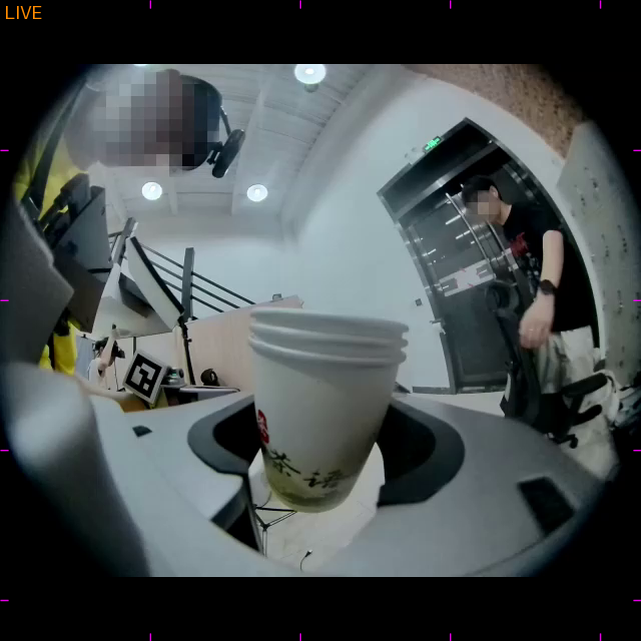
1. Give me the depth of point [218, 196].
11.0 feet
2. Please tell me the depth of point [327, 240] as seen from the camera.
10.2 feet
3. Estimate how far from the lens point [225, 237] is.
11.8 feet
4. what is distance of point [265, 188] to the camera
10.9 feet
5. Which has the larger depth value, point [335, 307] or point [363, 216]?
point [335, 307]
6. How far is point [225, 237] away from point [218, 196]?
5.0 feet
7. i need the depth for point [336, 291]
10.2 feet
